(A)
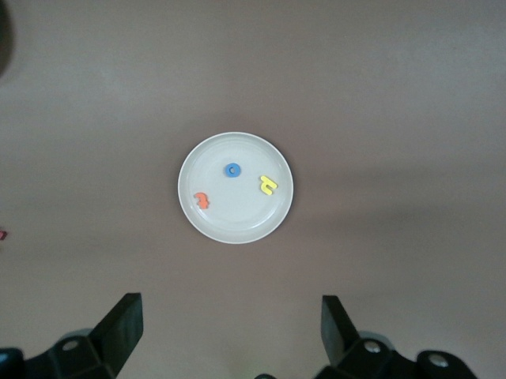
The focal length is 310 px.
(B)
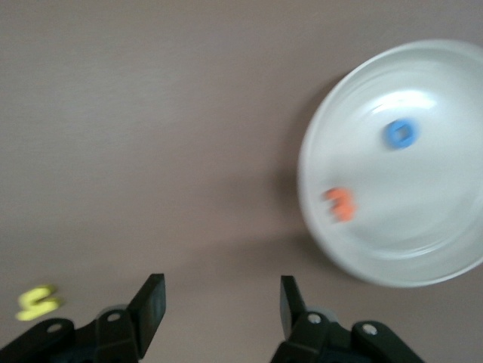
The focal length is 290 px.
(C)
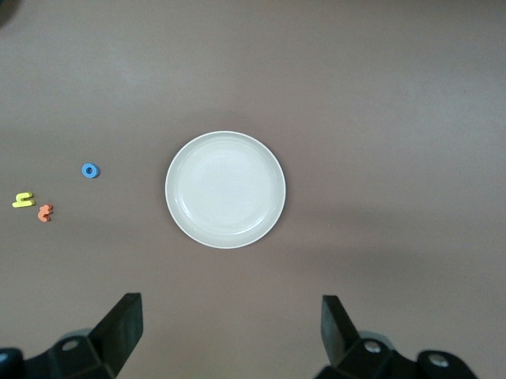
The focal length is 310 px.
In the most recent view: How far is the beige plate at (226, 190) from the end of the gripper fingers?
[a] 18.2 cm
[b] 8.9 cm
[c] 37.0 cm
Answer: c
